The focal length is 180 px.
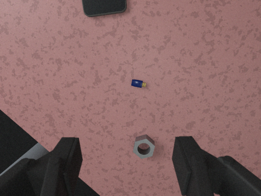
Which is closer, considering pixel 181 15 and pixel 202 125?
pixel 181 15

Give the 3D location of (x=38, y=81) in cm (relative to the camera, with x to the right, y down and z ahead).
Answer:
(-17.9, -3.3, 35.9)

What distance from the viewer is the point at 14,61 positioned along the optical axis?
35.3cm

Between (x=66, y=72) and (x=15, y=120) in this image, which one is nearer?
(x=66, y=72)

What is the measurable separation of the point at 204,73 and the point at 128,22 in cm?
16.3

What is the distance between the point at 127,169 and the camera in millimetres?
390

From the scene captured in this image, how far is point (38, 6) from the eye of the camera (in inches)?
12.81

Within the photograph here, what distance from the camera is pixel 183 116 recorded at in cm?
35.2

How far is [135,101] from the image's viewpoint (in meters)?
0.353

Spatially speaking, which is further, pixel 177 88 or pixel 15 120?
pixel 15 120

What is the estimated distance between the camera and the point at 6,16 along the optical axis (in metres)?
0.334

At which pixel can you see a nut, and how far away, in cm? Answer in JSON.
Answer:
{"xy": [144, 152], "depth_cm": 36.6}

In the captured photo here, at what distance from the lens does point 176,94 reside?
34.3cm

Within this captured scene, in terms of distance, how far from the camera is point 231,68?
0.325 metres

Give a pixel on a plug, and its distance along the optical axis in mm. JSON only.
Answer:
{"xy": [138, 83], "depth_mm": 336}

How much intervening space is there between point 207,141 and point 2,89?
1.383 ft

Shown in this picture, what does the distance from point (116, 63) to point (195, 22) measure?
0.500 feet

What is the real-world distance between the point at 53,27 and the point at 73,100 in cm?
13.9

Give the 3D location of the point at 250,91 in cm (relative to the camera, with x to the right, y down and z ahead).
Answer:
(21.7, -1.2, 33.1)
